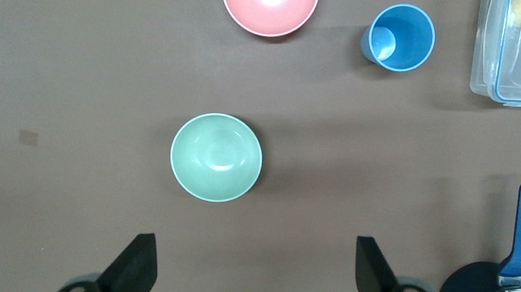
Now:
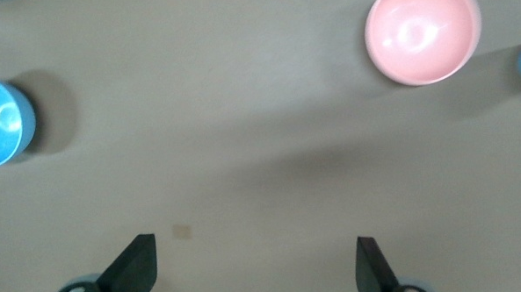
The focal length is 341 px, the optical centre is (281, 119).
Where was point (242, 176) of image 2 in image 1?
[96, 95]
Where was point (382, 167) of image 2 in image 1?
[227, 110]
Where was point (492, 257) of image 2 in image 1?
[310, 210]
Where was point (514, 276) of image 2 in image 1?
[325, 230]
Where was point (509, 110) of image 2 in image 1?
[345, 81]
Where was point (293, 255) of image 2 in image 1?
[133, 178]
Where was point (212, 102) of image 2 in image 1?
[78, 17]
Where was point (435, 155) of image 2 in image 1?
[275, 109]
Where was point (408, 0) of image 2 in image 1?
out of view
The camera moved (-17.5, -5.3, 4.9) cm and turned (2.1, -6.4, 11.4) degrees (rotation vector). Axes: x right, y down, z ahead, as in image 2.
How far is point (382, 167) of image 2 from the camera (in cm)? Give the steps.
In image 1: (227, 110)
Lens distortion: small
Corrected for the turn = (227, 110) rotated by (-2.1, 6.4, -11.4) degrees = (266, 129)
Disparity in x = 266 - 382 = -116 px
Pixels from centre = 266 - 281 = -15 px
Depth = (focal length × move right - pixels from centre × move ahead) / disparity = (341 × (-17.5) - (-15) × 4.9) / (-116) = (-5967.5 - (-73.5)) / (-116) = -5894 / (-116) = 50.8 cm
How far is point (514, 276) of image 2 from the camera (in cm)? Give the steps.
In image 1: (325, 230)
Lens distortion: small
Corrected for the turn = (325, 230) rotated by (-2.1, 6.4, -11.4) degrees = (388, 232)
Disparity in x = 388 - 514 = -126 px
Pixels from centre = 388 - 281 = 107 px
Depth = (focal length × move right - pixels from centre × move ahead) / disparity = (341 × (-17.5) - 107 × 4.9) / (-126) = (-5967.5 - 524.3) / (-126) = -6491.8 / (-126) = 51.5 cm
